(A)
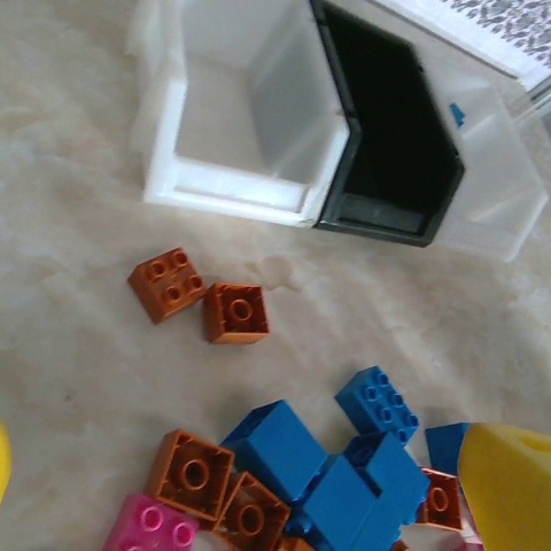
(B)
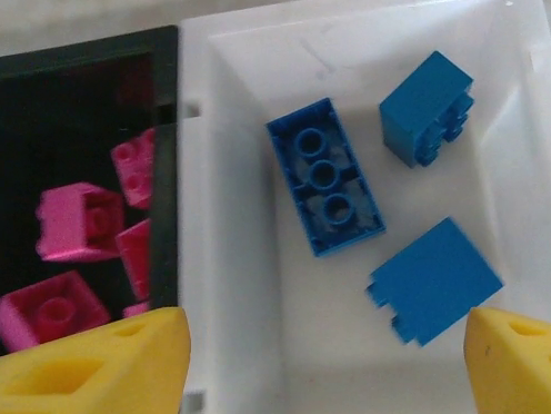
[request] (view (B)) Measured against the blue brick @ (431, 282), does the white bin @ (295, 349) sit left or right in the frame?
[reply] left
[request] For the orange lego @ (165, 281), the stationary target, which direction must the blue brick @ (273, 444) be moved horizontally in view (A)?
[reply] left
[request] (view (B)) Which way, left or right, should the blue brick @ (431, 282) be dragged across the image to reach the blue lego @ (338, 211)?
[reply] left
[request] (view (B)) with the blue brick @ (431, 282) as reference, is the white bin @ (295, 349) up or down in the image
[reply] down
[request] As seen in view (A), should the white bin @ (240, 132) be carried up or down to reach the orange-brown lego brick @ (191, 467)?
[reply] down
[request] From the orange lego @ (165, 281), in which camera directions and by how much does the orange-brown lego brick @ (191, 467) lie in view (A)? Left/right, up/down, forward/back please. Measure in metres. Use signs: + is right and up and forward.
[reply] (0.017, -0.089, -0.033)
